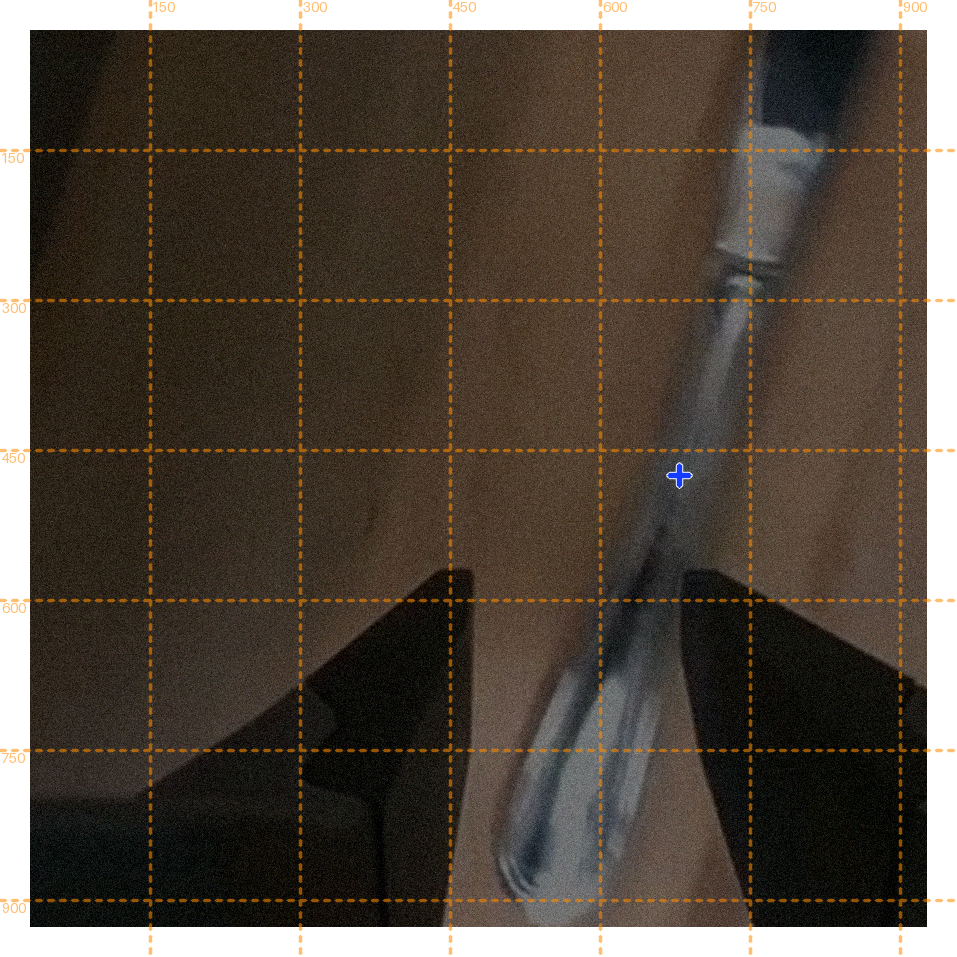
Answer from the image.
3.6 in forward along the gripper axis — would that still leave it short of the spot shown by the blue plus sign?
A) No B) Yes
A)
